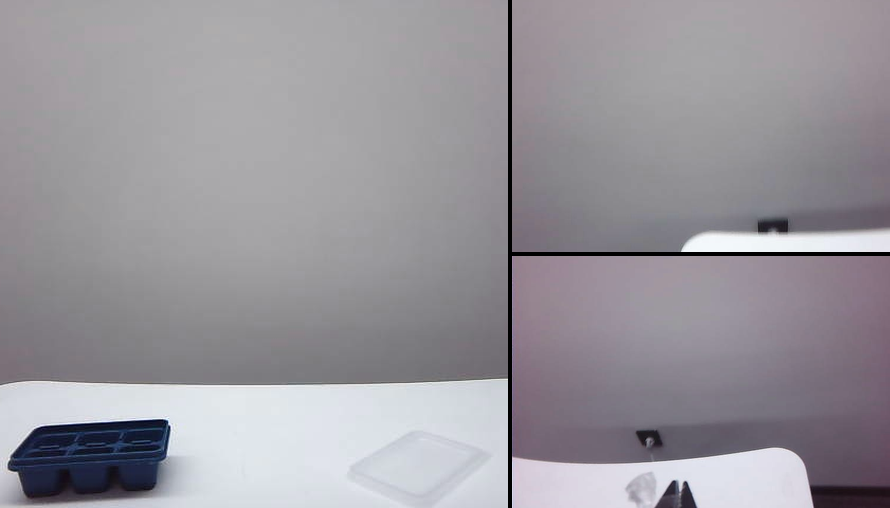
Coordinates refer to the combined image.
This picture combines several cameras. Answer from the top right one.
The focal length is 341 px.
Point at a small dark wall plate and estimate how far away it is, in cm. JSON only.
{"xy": [773, 225], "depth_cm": 99.9}
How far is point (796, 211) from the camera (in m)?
0.966
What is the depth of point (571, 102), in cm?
80.6
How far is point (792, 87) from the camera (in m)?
0.771
